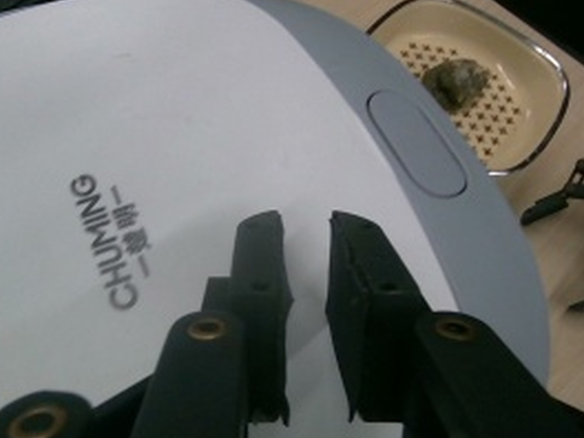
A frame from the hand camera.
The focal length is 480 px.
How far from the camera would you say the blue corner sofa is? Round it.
not in this picture
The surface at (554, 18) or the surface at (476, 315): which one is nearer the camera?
the surface at (476, 315)
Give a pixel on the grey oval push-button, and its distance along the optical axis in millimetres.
(414, 140), 150mm
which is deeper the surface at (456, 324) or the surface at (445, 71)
the surface at (445, 71)
